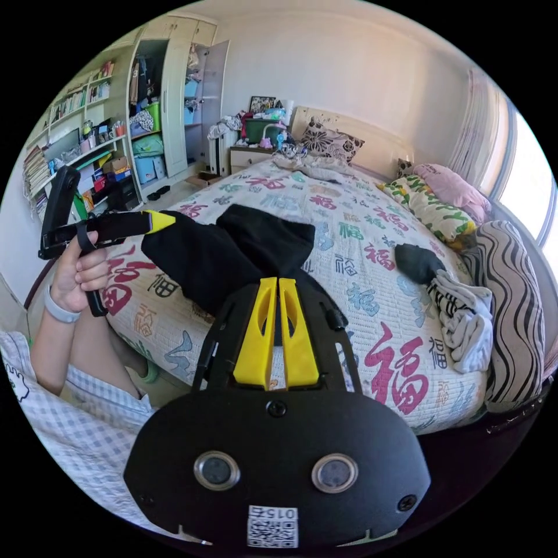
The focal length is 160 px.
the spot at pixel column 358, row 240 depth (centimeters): 54.4
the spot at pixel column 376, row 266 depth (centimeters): 47.1
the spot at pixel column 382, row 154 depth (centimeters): 142.1
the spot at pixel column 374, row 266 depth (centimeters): 47.0
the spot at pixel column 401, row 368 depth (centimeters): 28.0
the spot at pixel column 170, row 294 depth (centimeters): 32.3
